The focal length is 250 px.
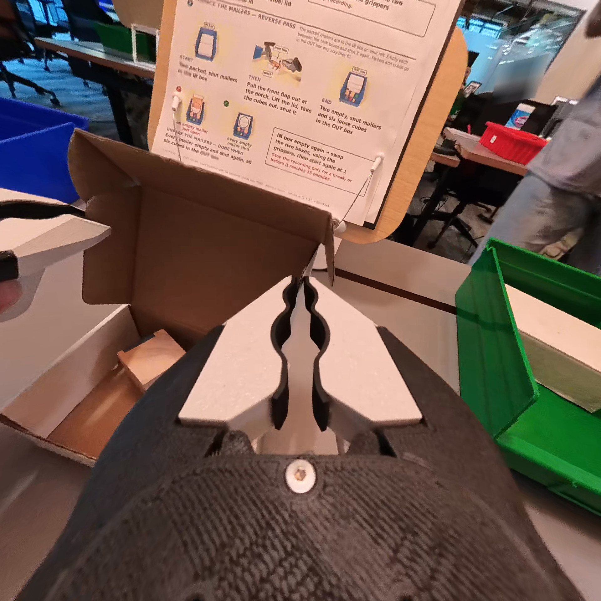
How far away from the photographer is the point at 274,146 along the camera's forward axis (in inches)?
11.80

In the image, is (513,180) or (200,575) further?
(513,180)

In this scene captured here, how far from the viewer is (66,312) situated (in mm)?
264

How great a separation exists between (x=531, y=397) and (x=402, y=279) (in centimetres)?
27.3

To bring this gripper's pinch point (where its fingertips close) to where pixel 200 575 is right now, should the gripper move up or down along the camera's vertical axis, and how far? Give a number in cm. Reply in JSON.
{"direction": "down", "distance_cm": 5.6}

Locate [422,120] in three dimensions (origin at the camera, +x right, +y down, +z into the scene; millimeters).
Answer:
(134, -198, 278)

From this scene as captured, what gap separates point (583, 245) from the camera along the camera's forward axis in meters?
0.799

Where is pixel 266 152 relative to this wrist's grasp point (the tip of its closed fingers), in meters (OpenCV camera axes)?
(-0.040, -0.163, 0.150)

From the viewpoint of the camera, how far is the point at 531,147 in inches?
48.76

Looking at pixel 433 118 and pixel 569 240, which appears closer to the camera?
pixel 433 118

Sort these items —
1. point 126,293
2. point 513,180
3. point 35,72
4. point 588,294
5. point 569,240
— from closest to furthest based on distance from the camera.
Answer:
point 126,293 → point 588,294 → point 569,240 → point 513,180 → point 35,72

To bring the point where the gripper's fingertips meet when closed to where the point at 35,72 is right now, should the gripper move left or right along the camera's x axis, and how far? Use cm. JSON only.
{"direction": "left", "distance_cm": 345.6}

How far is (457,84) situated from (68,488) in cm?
49.0

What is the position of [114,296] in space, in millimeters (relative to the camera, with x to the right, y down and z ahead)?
(-147, -3, 200)

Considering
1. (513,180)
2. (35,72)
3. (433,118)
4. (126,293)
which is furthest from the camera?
(35,72)

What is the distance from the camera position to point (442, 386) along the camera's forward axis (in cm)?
7.2

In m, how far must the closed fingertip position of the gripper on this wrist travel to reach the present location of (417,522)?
0.123

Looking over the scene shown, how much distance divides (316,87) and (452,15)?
0.477 ft

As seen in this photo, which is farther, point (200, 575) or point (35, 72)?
point (35, 72)

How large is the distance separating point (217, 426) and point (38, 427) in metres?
0.206

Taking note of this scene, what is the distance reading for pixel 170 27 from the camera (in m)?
0.289

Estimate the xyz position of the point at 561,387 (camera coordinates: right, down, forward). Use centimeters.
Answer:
(31.9, 10.6, 30.8)

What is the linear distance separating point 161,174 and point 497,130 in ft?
6.237

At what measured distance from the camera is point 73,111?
8.842ft

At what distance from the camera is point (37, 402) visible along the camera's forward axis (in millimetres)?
171

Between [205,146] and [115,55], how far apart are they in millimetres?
1975

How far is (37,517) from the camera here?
16.0cm
